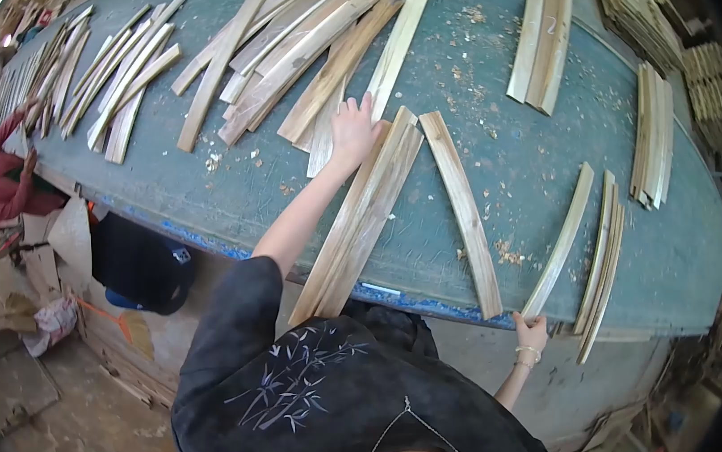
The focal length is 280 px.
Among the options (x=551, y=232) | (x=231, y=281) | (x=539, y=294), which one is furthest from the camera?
(x=551, y=232)

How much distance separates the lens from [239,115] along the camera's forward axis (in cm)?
47.7

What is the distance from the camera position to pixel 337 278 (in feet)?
1.49

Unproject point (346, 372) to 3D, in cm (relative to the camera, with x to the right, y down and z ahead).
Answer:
(-1.1, 12.2, 20.7)

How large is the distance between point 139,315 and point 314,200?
6.148 feet

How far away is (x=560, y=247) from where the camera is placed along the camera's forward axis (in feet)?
1.56

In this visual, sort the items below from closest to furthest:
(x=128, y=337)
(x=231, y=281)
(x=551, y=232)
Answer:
(x=231, y=281) → (x=551, y=232) → (x=128, y=337)

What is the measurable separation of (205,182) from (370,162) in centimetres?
35.2

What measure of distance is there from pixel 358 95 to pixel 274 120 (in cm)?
17.7

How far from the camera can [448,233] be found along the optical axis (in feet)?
1.72

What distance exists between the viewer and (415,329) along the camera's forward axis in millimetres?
479

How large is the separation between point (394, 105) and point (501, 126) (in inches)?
9.16

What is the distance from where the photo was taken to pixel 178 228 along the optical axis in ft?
1.82

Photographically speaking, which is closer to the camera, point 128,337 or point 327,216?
point 327,216

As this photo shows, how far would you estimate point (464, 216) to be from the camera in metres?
0.48

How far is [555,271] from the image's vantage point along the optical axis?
18.58 inches

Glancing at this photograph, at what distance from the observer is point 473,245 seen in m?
0.48

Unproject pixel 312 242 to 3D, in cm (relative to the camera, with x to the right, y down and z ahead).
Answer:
(-9.1, 3.1, 51.4)

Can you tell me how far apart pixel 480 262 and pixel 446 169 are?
18.5 cm

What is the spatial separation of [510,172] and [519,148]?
6.0cm

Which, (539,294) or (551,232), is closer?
(539,294)

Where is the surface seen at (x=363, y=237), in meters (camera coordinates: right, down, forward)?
(0.004, 0.020, 0.464)

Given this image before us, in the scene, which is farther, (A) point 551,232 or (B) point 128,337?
(B) point 128,337
